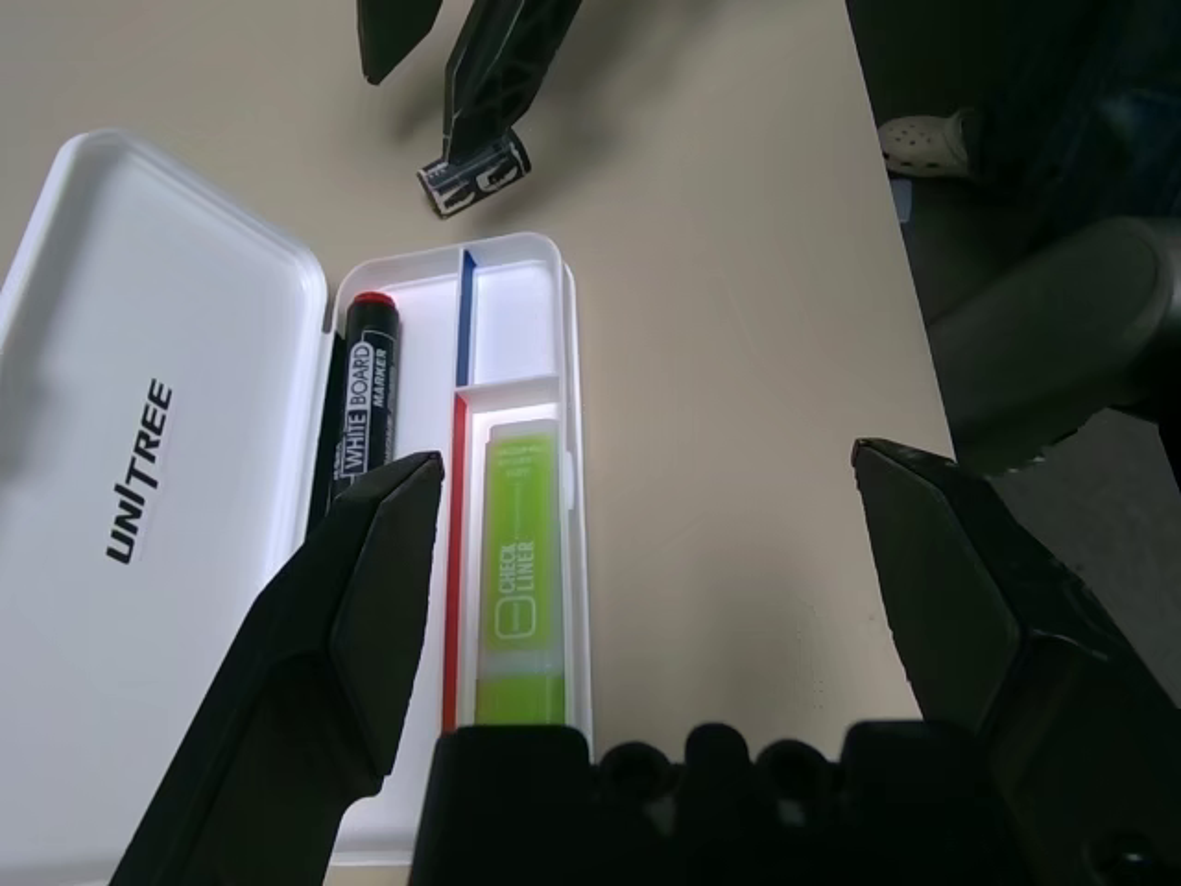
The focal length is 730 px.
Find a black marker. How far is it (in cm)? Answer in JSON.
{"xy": [371, 327], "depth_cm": 25.2}
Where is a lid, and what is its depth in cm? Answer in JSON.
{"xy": [167, 340], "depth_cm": 21.2}
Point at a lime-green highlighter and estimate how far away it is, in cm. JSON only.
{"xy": [523, 656], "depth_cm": 20.2}
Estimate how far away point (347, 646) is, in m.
0.083
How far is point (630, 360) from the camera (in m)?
0.247
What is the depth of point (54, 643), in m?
0.168
